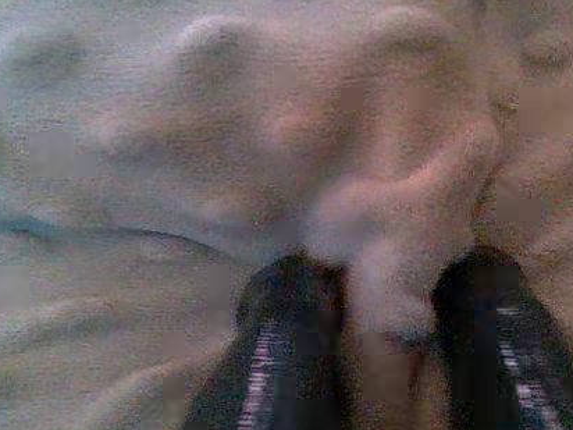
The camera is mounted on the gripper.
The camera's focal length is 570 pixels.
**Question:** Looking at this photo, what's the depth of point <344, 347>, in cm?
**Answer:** 8.2

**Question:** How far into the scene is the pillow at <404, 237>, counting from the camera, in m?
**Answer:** 0.079

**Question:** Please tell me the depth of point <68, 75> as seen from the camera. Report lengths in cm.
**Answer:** 9.2

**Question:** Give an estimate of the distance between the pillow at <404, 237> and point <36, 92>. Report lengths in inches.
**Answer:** 2.4

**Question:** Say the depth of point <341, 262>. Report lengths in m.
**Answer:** 0.084

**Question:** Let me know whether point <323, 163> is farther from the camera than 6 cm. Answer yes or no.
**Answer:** yes

